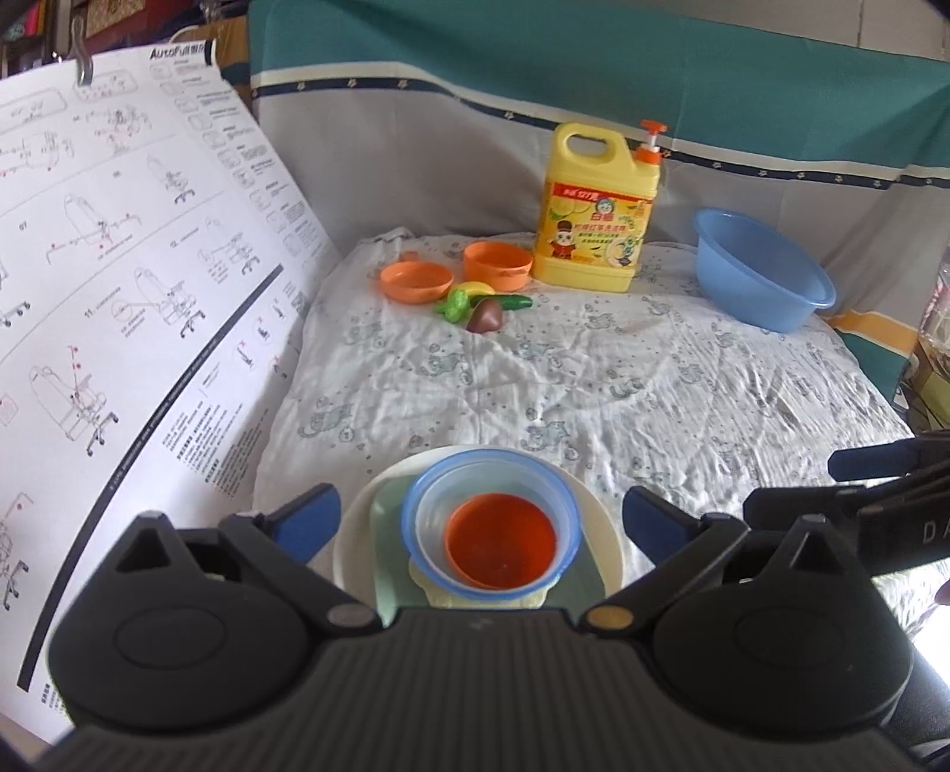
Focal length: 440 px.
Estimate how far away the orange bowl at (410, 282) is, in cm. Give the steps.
Real span ≈ 9.2 cm
Edge pixels: (380, 282), (452, 282)
Span in the image = 452 - 380 = 72 px
Distance from the camera = focal length × real span / span in the image = 440 × 9.2 / 72 = 56.2 cm
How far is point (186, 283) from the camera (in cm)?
36.6
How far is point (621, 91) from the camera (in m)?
0.558
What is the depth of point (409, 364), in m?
0.441
